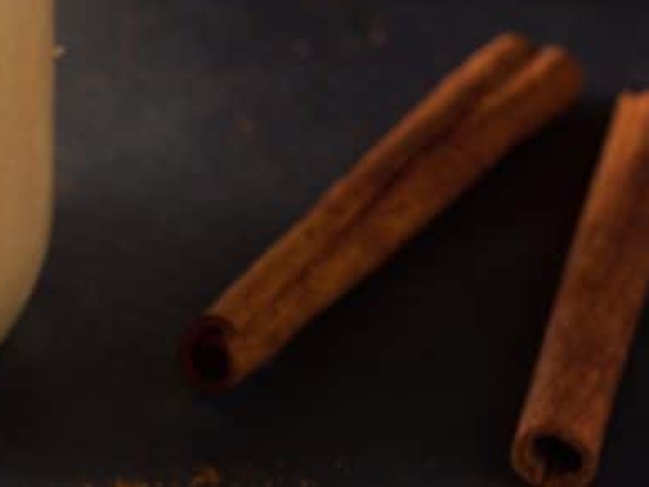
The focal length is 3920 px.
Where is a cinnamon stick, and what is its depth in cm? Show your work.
Position in the image: (381, 202)
Edge pixels: (188, 377), (562, 51)
Apparent size = √((562 − 188)² + (377 − 51)²) = 496 px
Actual size ≈ 7.7 cm
Depth = focal length × actual size ÷ apparent size = 3920 × 7.7 ÷ 496 = 60.9 cm
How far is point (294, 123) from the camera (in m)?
0.639
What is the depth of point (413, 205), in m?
0.611
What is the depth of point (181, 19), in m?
0.667
